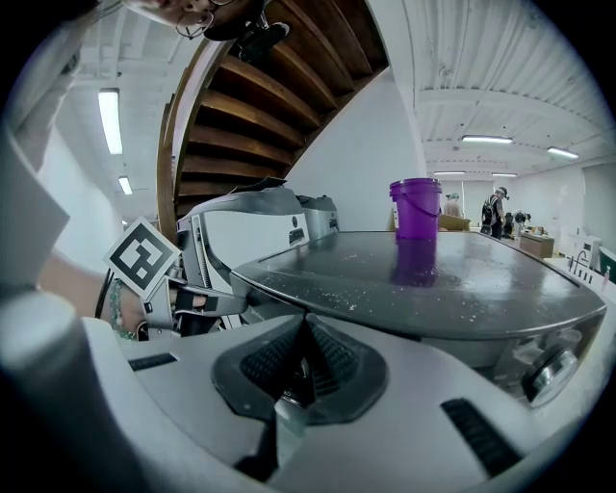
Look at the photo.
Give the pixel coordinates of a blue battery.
I can't answer that: there isn't a blue battery in the photo.
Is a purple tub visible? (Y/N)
Y
